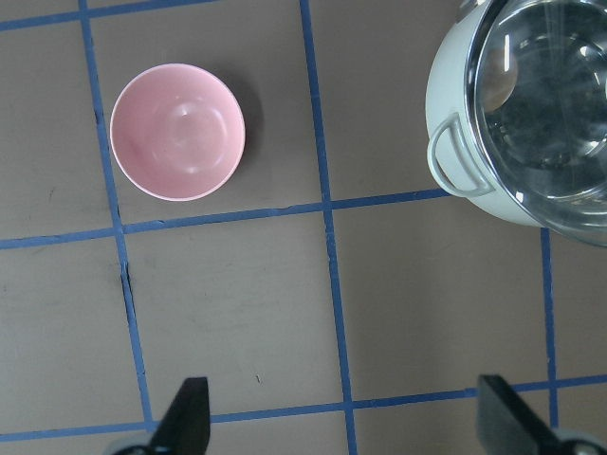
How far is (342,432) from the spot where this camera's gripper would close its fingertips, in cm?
40.8

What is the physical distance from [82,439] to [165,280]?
0.228m

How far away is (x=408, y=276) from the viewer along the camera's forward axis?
0.500 meters

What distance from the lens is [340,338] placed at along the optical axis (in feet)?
1.672

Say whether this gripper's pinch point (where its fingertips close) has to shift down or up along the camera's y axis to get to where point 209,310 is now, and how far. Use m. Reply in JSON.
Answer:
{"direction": "down", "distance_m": 0.039}

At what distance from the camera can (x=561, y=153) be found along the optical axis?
44.1 cm

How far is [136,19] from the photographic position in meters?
0.476

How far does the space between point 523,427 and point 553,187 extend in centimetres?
38.2

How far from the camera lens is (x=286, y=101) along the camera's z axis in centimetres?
48.2

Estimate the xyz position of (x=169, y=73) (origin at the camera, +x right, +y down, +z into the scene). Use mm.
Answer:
(-137, -152, 434)

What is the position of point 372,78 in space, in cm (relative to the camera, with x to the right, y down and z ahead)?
(7.0, -16.2, 47.7)

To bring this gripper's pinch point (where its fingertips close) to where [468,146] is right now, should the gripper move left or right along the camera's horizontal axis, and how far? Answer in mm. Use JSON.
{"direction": "right", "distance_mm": 122}

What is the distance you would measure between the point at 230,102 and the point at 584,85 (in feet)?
1.157

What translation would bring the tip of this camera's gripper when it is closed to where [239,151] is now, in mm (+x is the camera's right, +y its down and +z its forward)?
(-80, -134, 279)

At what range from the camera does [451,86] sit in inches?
14.95

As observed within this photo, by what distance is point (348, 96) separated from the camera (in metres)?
0.479

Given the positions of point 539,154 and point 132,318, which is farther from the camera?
point 132,318

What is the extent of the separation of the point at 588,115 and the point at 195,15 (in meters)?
0.420

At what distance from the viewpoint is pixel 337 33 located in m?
0.473

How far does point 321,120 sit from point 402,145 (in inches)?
3.70

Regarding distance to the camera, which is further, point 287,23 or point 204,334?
point 204,334

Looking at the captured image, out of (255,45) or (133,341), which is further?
(133,341)

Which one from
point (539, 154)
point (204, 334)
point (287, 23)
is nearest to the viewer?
point (539, 154)

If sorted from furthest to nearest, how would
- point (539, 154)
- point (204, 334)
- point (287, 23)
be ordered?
point (204, 334), point (287, 23), point (539, 154)

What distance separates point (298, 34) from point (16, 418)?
1.847ft

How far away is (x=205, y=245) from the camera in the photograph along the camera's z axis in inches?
19.73

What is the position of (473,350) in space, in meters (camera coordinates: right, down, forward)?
(0.192, 0.143, 0.507)
